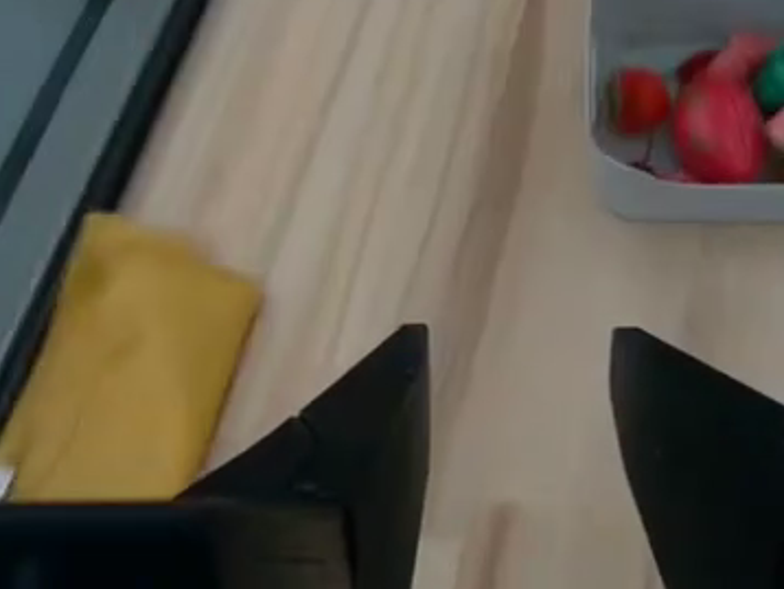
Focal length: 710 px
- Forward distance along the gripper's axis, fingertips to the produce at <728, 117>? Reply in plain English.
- The approach depth from the fingertips to the produce at <728, 117> is about 11.9 inches.
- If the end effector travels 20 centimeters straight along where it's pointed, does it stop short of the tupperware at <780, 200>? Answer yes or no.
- yes
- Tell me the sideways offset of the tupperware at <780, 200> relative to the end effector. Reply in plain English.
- Lining my fingers up with the tupperware at <780, 200> takes a sideways move of 6.4 inches to the right.
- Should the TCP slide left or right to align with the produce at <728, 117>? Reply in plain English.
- To bring the tool in line with the produce at <728, 117>, nudge it right.
